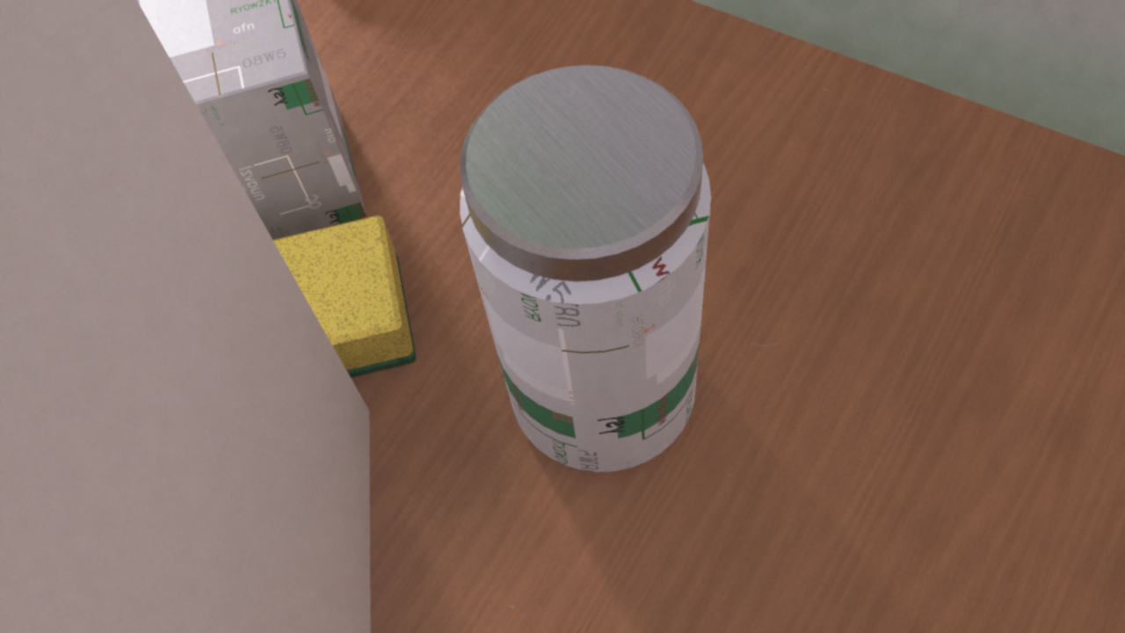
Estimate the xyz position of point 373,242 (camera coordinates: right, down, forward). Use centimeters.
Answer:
(-7.6, -3.0, 42.3)

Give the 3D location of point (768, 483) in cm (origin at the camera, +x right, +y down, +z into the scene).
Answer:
(7.7, 6.2, 39.3)

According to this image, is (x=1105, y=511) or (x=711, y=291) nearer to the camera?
(x=1105, y=511)

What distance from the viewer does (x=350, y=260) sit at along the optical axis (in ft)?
1.374

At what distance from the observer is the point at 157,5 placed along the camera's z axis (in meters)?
0.410

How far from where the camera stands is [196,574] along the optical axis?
226mm

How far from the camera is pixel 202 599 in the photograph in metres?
0.227

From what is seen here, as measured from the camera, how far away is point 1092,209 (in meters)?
0.442

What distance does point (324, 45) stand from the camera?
1.714 ft

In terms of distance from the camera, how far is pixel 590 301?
285mm

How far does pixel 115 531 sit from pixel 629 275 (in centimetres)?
14.6

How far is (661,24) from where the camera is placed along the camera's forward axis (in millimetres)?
512

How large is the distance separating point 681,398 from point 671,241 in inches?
4.07

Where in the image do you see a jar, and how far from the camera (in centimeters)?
(591, 258), 27.1 centimeters

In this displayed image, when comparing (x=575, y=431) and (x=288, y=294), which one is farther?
(x=575, y=431)

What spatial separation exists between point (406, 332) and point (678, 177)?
6.66 inches

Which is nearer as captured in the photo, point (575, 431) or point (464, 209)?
point (464, 209)

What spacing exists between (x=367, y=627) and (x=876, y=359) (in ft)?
0.719
